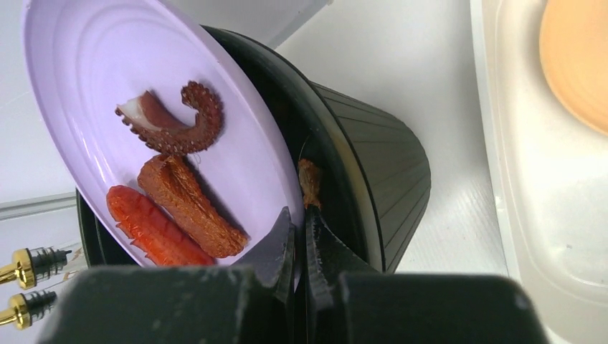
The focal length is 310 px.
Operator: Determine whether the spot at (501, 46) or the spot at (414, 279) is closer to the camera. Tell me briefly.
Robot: the spot at (414, 279)
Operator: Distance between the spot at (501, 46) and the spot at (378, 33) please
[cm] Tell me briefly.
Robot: Approximately 13.0 centimeters.
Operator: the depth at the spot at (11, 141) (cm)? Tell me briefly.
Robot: 53.0 centimeters or so.
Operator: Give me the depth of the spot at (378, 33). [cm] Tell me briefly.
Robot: 36.2 centimeters or so.
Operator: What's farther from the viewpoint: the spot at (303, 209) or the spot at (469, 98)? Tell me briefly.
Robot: The spot at (469, 98), by depth.
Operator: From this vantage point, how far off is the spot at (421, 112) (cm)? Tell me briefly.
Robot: Around 35.0 centimeters.
